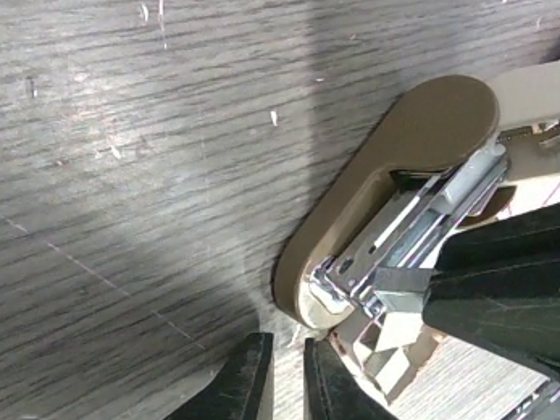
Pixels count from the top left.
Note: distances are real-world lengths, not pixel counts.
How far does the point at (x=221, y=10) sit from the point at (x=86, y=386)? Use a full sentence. The actual distance between the point at (x=86, y=386) and the point at (x=221, y=10) is close to 73 millimetres.
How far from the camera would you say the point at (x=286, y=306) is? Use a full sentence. The scene depth at the point at (x=286, y=306) is 144 millimetres.
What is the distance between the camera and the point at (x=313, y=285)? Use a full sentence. The camera sees the point at (x=313, y=285) at a depth of 140 millimetres.
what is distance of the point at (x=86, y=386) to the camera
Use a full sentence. The z-distance from the camera to the point at (x=86, y=386) is 119 millimetres.
